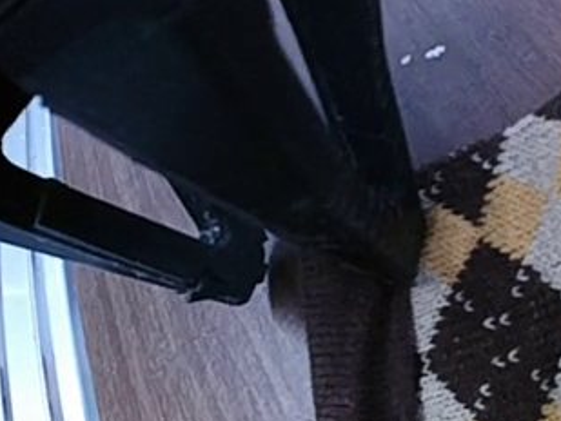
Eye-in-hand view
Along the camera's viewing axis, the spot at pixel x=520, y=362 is 8.6 centimeters out.
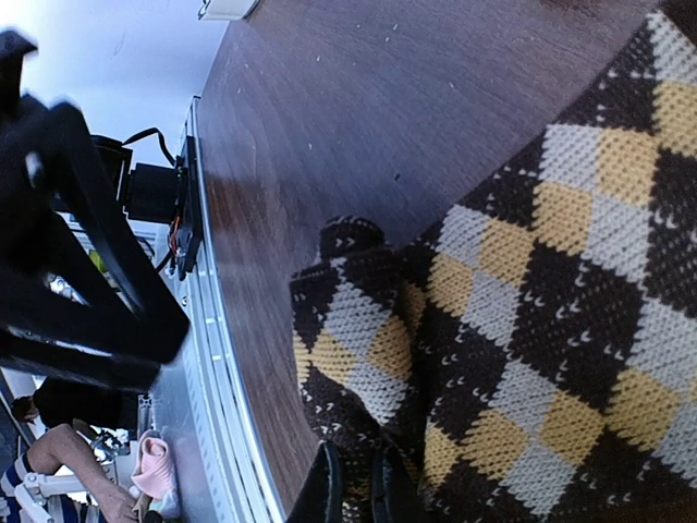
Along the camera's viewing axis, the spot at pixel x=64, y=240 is 9.6 centimeters out.
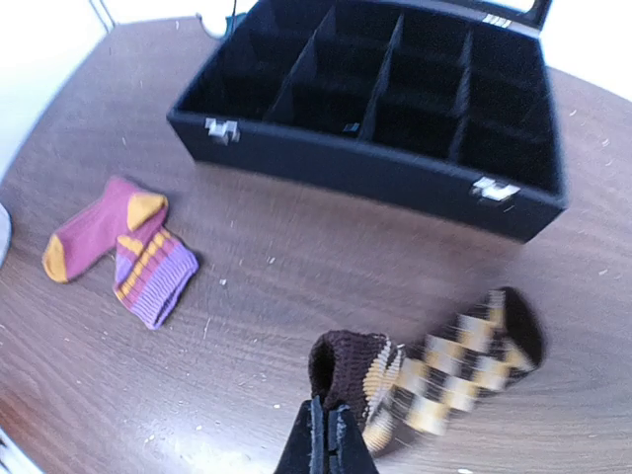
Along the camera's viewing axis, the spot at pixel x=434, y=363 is 24.2 centimeters out.
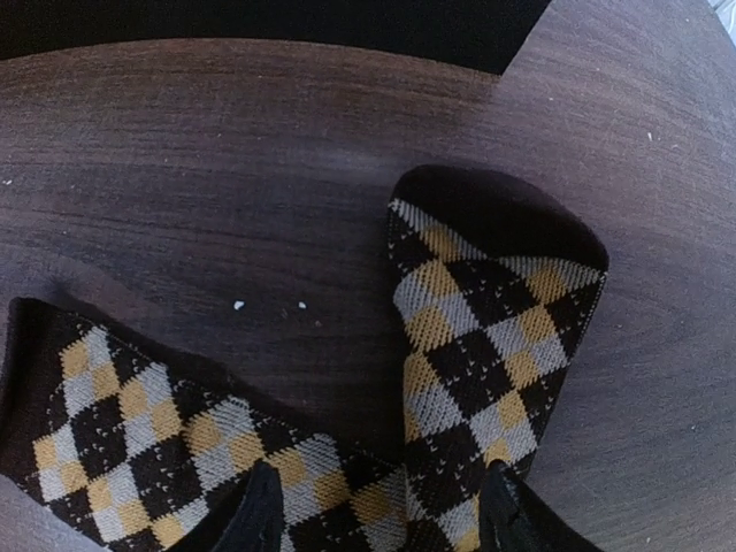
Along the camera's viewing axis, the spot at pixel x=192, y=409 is 11.0 centimeters out.
